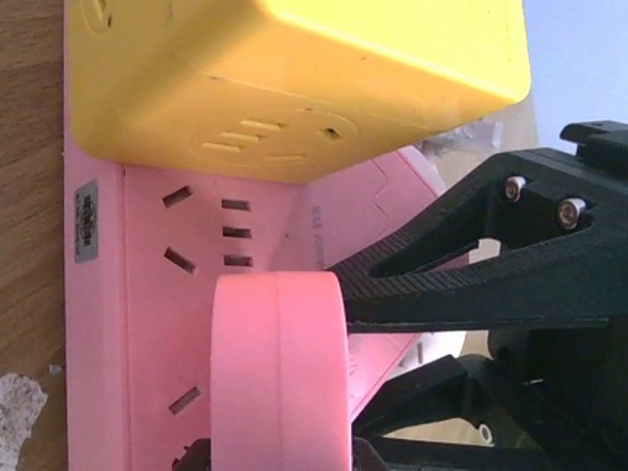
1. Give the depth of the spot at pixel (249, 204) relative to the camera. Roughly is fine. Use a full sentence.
Seen from the camera, the spot at pixel (249, 204) lies at a depth of 13 cm.
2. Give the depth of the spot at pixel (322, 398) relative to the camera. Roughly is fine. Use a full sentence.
Seen from the camera, the spot at pixel (322, 398) lies at a depth of 8 cm.
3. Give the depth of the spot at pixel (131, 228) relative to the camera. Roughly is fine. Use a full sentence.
Seen from the camera, the spot at pixel (131, 228) lies at a depth of 11 cm.
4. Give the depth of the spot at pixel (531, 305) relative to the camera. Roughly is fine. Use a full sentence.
Seen from the camera, the spot at pixel (531, 305) lies at a depth of 12 cm.
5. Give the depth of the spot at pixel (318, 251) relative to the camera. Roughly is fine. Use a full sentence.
Seen from the camera, the spot at pixel (318, 251) lies at a depth of 14 cm.
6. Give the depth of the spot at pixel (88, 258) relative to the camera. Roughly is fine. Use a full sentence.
Seen from the camera, the spot at pixel (88, 258) lies at a depth of 12 cm.
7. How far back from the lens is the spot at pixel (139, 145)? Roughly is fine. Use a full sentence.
The estimated depth of the spot at pixel (139, 145) from the camera is 10 cm.
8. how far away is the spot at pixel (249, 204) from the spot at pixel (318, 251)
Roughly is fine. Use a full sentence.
A straight line from the spot at pixel (318, 251) to the spot at pixel (249, 204) would be 2 cm long.
